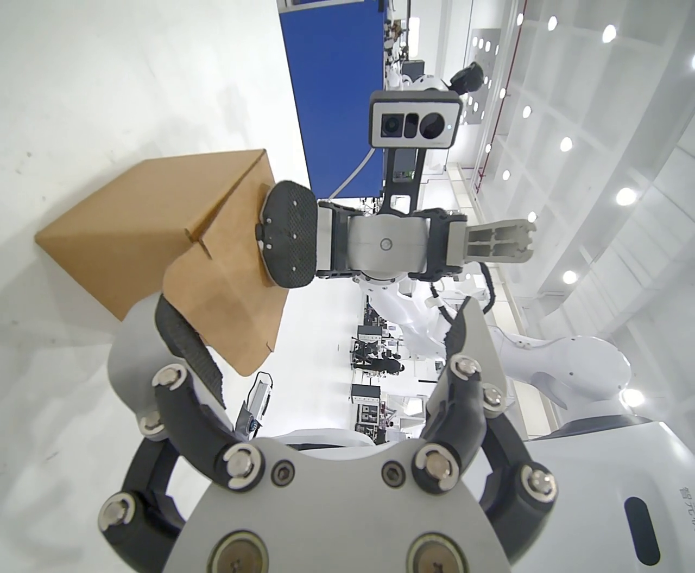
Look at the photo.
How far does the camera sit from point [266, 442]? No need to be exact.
Roughly 6 cm.

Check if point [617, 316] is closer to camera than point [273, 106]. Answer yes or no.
No.

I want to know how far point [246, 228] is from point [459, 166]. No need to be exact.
Roughly 876 cm.

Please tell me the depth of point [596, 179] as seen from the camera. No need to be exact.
Roughly 422 cm.

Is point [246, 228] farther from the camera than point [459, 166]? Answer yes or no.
No.

